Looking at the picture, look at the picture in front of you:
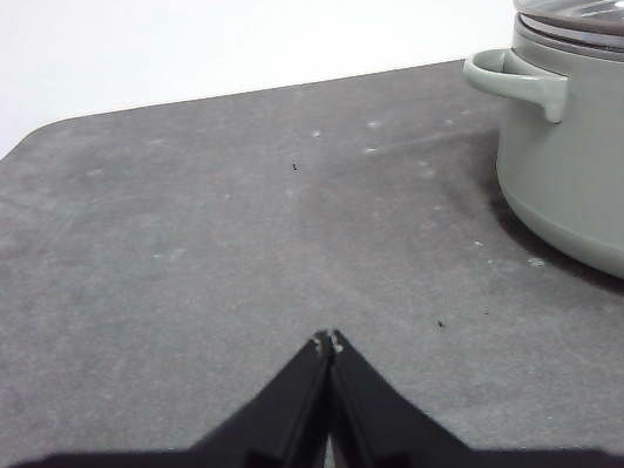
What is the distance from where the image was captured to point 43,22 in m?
0.717

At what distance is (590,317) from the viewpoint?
0.298 meters

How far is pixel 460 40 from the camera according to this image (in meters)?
0.773

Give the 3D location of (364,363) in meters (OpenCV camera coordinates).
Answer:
(0.011, 0.027, 0.111)

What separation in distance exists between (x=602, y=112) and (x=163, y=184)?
400 millimetres

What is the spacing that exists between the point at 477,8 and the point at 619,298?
57.1 cm

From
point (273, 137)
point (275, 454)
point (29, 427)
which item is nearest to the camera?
point (275, 454)

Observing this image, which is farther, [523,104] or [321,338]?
[523,104]

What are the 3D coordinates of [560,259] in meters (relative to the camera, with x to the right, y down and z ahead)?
(0.163, 0.017, 0.347)

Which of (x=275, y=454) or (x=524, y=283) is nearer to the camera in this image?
(x=275, y=454)

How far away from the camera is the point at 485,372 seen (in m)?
0.277

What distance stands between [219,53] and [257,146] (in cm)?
23.6

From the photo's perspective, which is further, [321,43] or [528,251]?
[321,43]

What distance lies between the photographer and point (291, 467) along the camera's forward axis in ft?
0.264

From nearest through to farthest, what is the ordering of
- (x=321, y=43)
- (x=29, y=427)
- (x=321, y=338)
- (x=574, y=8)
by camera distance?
(x=321, y=338), (x=29, y=427), (x=574, y=8), (x=321, y=43)

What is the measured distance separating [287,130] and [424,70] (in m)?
0.241

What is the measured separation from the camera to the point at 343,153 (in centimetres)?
54.3

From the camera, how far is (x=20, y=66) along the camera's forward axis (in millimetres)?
742

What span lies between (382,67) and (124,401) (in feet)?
2.055

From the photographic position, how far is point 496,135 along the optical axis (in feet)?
1.724

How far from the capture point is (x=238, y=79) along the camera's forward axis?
0.774 m

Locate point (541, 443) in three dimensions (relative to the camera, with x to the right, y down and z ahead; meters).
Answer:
(0.103, 0.095, 0.237)

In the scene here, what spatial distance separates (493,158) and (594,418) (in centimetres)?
28.8
